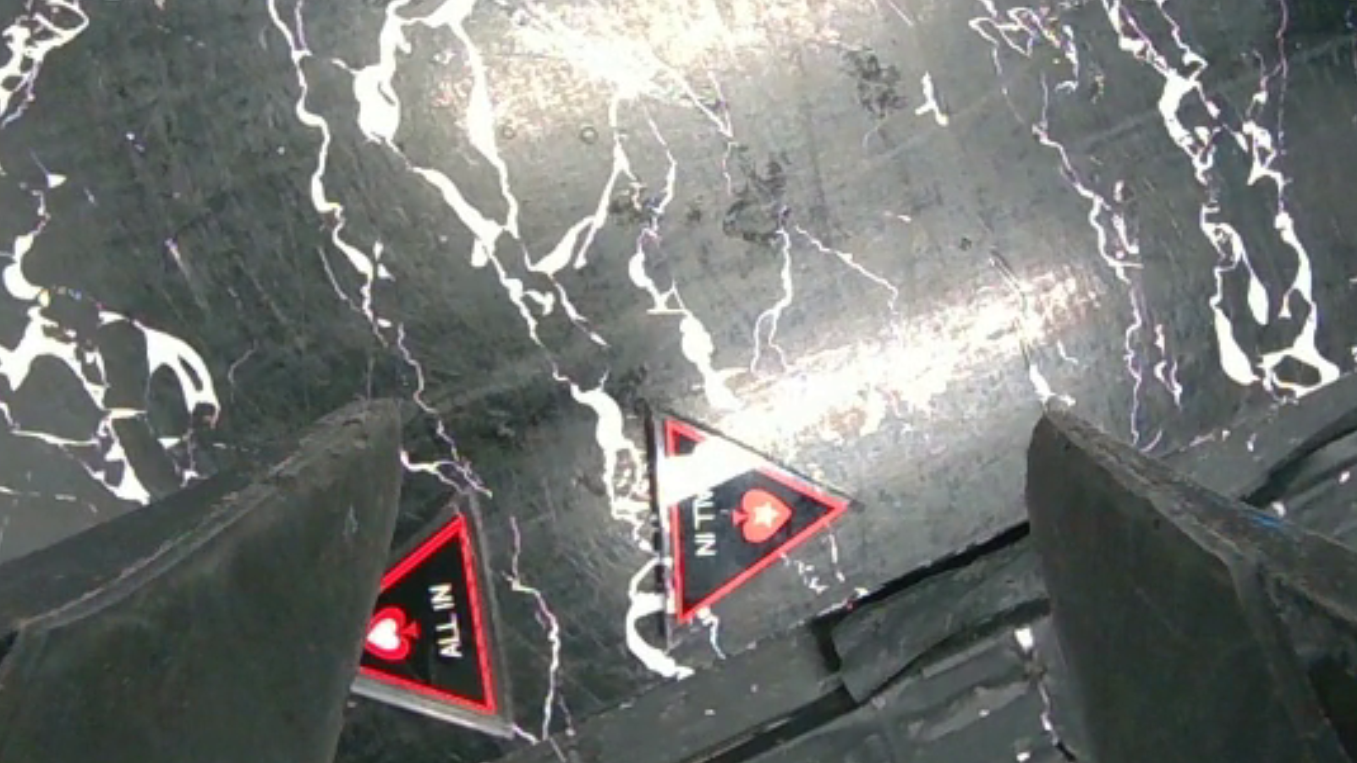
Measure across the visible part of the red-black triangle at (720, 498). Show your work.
Physical span ≈ 5.3 cm
Endpoints: (664, 417), (768, 567)
Span in the image = √((768 − 664)² + (567 − 417)²) = 183 px
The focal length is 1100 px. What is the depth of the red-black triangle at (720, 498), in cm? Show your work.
Distance = focal length × physical span ÷ span in the image = 1100 × 5.3 ÷ 183 = 31.9 cm
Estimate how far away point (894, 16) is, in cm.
32.8
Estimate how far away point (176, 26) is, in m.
0.29
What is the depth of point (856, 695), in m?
0.33
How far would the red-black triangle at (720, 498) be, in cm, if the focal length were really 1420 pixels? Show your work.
Distance = focal length × physical span ÷ span in the image = 1420 × 5.3 ÷ 183 = 41.1 cm
